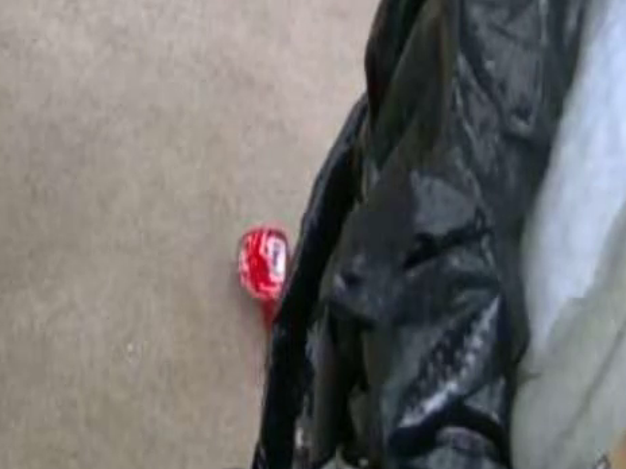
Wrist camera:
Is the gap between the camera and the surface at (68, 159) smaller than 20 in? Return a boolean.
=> false
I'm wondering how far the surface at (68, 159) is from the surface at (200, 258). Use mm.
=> Approximately 155 mm.
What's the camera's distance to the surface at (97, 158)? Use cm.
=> The surface at (97, 158) sits about 73.6 cm away.
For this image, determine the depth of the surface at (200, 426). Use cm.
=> It's roughly 61.9 cm from the lens.
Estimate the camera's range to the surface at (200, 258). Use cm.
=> Around 72.2 cm.
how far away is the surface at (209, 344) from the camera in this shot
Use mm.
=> Somewhere near 670 mm.
